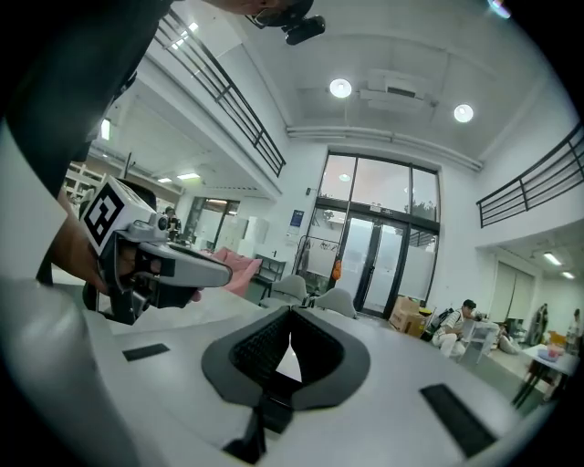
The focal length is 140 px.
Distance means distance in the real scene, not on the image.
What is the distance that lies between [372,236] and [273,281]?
9.274 ft

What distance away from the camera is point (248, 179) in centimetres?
310.0

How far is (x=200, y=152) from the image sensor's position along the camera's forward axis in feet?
8.005

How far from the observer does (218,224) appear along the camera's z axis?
4687 mm

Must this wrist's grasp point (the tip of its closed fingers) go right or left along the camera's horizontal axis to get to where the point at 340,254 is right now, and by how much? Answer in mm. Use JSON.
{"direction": "right", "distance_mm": 1275}

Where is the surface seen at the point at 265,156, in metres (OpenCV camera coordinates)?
(-0.675, -2.085, 3.230)

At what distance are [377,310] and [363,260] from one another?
4.460 ft

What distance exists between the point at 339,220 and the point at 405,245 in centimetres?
185.4

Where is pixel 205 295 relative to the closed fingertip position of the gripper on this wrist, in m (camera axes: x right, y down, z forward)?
(-0.440, 0.251, 0.517)

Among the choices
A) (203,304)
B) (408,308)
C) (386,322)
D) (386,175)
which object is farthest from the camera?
(386,175)

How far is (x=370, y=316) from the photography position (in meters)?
2.916

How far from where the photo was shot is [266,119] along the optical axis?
2.891 meters

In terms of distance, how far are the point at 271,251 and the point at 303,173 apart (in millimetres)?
2434

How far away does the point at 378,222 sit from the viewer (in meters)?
3.236

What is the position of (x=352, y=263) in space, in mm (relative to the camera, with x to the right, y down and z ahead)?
(1561, 663, 3304)

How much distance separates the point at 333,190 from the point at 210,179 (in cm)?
385.2

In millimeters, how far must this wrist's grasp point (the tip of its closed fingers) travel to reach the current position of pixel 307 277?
3559

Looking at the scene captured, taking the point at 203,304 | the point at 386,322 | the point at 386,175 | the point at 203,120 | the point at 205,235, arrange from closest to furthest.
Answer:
the point at 203,304 < the point at 203,120 < the point at 386,322 < the point at 386,175 < the point at 205,235

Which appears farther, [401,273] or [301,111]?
[301,111]

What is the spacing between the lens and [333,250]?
3.392 meters

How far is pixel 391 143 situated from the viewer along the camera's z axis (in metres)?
3.038

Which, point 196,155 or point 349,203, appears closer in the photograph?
point 196,155

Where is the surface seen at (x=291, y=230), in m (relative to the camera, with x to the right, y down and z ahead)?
(0.007, -0.181, 3.674)

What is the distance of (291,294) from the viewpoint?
1.696 m

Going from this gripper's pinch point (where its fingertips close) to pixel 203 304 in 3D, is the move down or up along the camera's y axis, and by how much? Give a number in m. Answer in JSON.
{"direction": "down", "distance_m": 0.258}

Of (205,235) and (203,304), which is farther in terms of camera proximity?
(205,235)

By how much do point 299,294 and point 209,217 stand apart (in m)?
4.882
